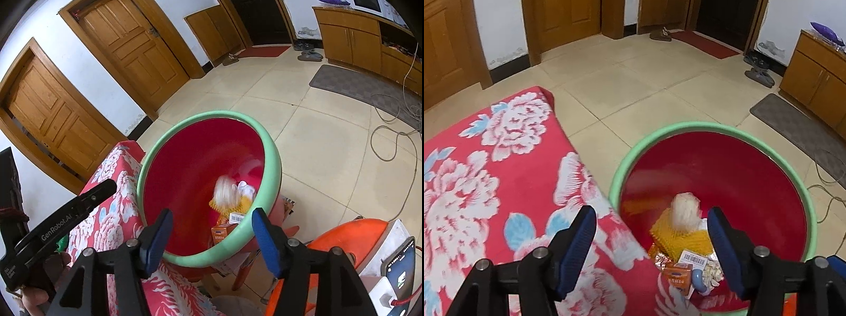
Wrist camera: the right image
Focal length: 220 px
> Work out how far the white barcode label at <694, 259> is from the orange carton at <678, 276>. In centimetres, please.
roughly 5.1 centimetres
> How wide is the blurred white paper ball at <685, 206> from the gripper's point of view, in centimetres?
It measures about 5.6 centimetres.
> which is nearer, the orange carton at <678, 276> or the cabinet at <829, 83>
Going with the orange carton.
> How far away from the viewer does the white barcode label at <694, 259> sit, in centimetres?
About 34.1 centimetres from the camera.
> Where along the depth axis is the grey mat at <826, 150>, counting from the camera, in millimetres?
About 1120 millimetres.
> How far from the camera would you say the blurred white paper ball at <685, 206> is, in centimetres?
Close to 38.0 centimetres.
